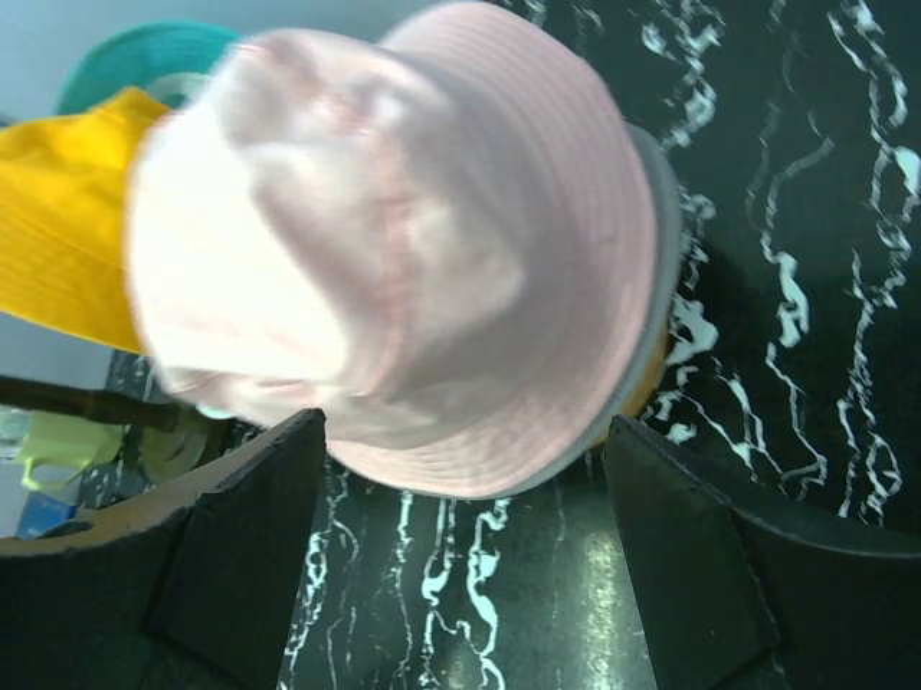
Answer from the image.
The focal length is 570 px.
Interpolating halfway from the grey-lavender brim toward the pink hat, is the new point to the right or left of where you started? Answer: left
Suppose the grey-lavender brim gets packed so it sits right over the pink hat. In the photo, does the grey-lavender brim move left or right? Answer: left
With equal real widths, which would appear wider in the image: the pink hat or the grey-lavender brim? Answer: the pink hat
